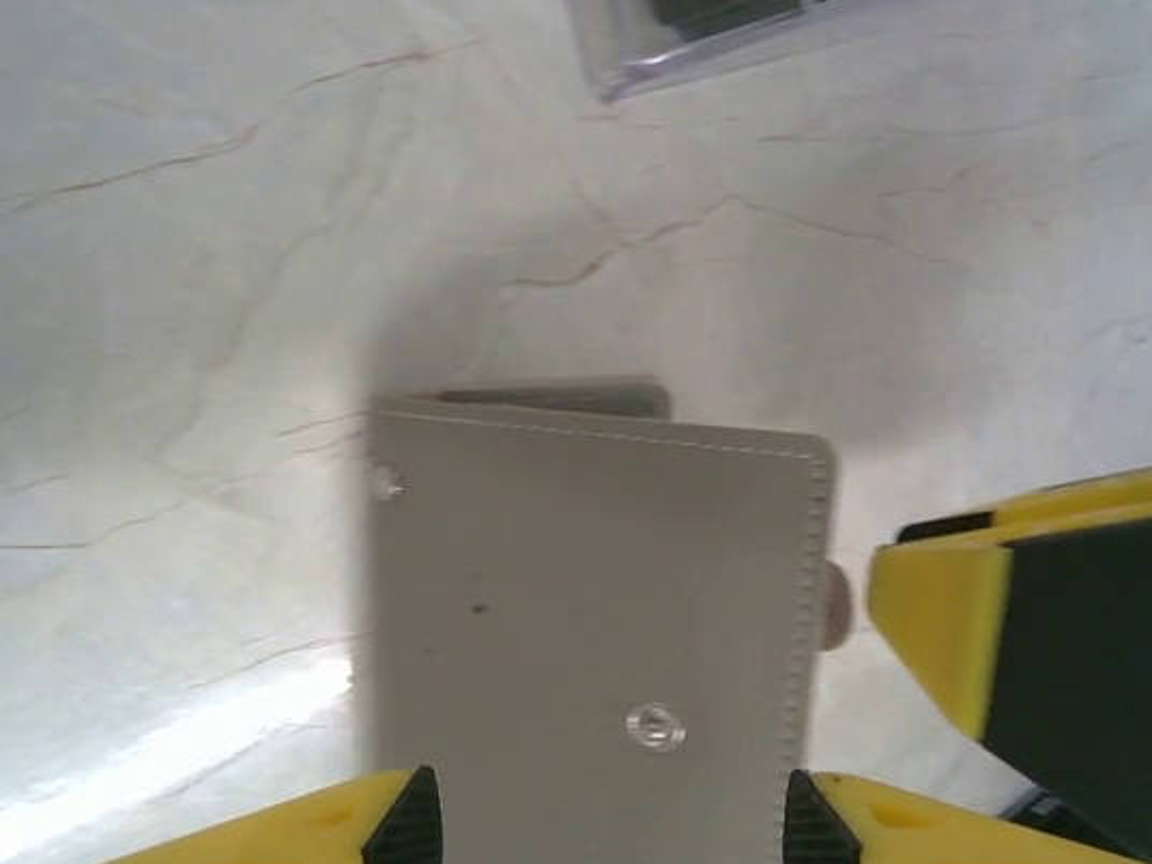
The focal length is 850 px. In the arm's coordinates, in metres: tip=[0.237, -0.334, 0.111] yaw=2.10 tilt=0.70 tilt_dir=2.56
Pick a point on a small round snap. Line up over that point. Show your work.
Small round snap: at (656, 727)
Spot straight below the gripper: (326, 617)
Offset right in the image: about 0.038 m
Offset up in the image: about -0.014 m
Image right, in the arm's axes = (cos(yaw), sin(yaw)) = (cos(2.10), sin(2.10)) = (-0.505, 0.863)
Image up, in the arm's axes = (-sin(yaw), cos(yaw)) = (-0.863, -0.505)
Move = offset right * image right + offset up * image up = 0.038 * (-0.505, 0.863) + (-0.014) * (-0.863, -0.505) = (-0.007, 0.040) m
Target = tip + move = (0.237, -0.334) + (-0.007, 0.040) = (0.230, -0.294) m
Distance to move = sqrt((-0.007)^2 + 0.040^2) = 0.041 m
Lined up before moving (within 0.02 m)? 0.041 >= 0.02, so no
